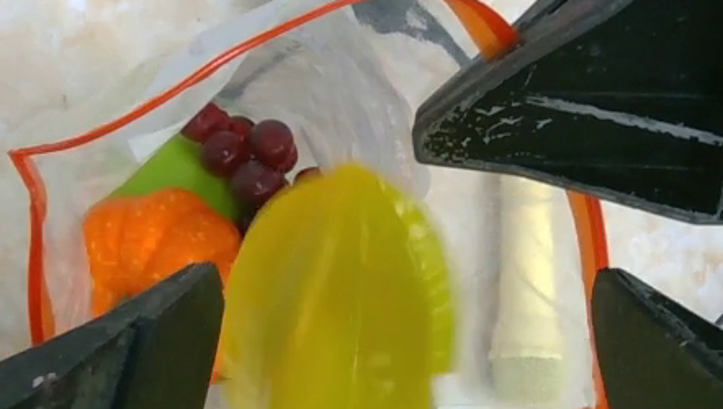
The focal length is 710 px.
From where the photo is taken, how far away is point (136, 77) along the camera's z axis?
0.400 metres

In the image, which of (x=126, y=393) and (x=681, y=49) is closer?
(x=126, y=393)

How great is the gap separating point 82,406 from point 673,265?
52.7 cm

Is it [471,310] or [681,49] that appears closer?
[681,49]

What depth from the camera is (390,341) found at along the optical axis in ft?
0.485

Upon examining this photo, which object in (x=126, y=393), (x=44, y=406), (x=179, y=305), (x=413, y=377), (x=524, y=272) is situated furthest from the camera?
(x=524, y=272)

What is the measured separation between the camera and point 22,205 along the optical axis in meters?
0.364

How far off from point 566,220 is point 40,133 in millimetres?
329

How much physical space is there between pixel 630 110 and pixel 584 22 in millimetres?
25

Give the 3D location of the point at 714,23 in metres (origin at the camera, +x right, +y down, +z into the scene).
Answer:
(0.072, -0.037, 0.139)

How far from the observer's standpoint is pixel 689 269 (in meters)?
0.543

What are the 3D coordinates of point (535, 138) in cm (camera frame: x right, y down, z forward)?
(4.3, -1.6, 17.3)

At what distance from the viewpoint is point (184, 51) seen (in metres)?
0.409

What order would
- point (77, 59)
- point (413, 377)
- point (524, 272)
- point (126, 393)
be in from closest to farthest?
1. point (126, 393)
2. point (413, 377)
3. point (77, 59)
4. point (524, 272)

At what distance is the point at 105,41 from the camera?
15.68 inches

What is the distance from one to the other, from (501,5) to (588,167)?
0.379 m

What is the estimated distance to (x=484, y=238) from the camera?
468 millimetres

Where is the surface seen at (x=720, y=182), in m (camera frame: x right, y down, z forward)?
(0.080, -0.005, 0.152)

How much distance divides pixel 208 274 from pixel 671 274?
476 mm

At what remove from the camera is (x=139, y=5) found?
0.410m

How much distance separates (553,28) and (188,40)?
11.97 inches

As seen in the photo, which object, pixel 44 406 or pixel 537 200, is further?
pixel 537 200

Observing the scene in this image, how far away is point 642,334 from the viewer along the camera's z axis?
11.4cm
